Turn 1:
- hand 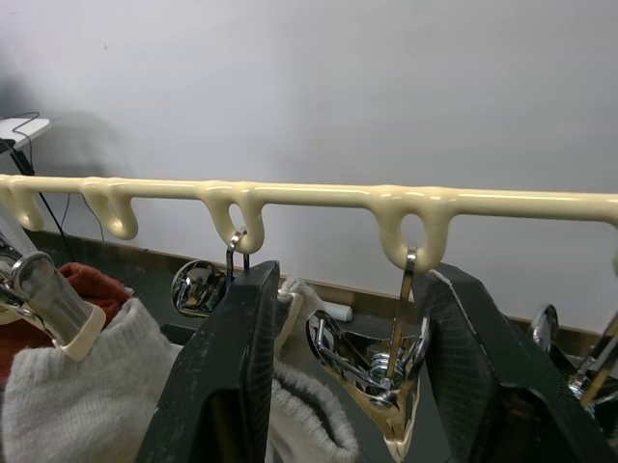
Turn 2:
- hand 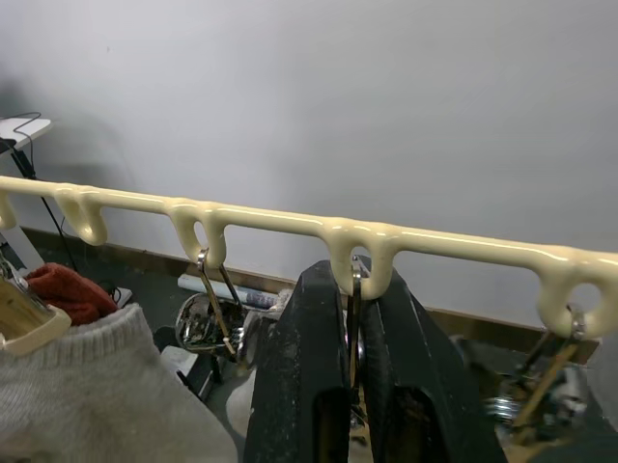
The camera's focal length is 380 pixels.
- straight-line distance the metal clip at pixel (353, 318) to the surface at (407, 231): 0.021 m.
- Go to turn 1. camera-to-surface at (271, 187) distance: 0.096 m.
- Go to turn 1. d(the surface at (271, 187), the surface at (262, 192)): 0.003 m.
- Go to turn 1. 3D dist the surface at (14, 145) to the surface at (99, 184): 0.952 m.
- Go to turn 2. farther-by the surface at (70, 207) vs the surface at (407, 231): 0.029 m.
